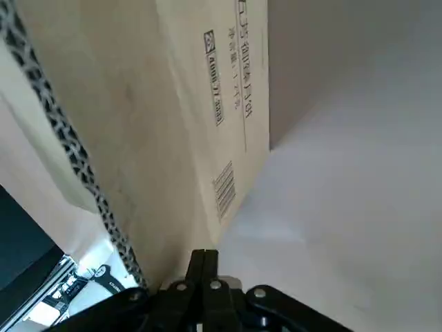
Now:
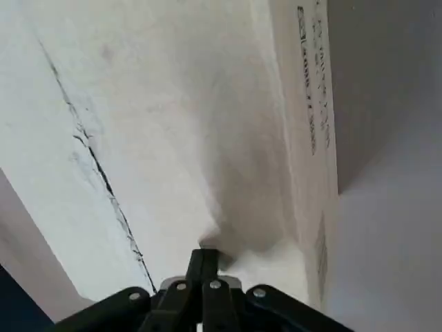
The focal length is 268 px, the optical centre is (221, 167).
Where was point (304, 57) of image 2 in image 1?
[212, 63]
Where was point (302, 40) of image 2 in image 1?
[208, 53]
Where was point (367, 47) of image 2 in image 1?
[289, 42]
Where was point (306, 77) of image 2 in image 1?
[214, 76]
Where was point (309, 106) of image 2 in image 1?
[215, 94]
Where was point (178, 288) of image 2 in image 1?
on the gripper
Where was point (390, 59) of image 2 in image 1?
[303, 55]
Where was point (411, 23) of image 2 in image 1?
[319, 31]
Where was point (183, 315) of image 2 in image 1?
on the gripper
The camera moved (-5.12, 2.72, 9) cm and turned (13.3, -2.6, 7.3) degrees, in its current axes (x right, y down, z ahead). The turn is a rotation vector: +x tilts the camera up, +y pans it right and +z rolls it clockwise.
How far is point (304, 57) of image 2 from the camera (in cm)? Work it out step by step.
Same point in image 1: (212, 63)
Lens distortion: small
With the camera's turn undone = (212, 63) rotated by (-13.3, 2.6, -7.3) degrees = (216, 131)
Disparity in x = 216 - 304 = -88 px
Pixels from centre = 216 - 221 = -5 px
Depth = (focal length * move right - pixels from centre * move ahead) / disparity = (268 * (-5.12) - (-5) * 9) / (-88) = (-1372.16 - (-45)) / (-88) = -1327.16 / (-88) = 15.1 cm
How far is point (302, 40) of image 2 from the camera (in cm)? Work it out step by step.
Same point in image 1: (208, 53)
Lens distortion: small
With the camera's turn undone = (208, 53) rotated by (-13.3, 2.6, -7.3) degrees = (211, 123)
Disparity in x = 211 - 302 = -91 px
Pixels from centre = 211 - 221 = -10 px
Depth = (focal length * move right - pixels from centre * move ahead) / disparity = (268 * (-5.12) - (-10) * 9) / (-91) = (-1372.16 - (-90)) / (-91) = -1282.16 / (-91) = 14.1 cm
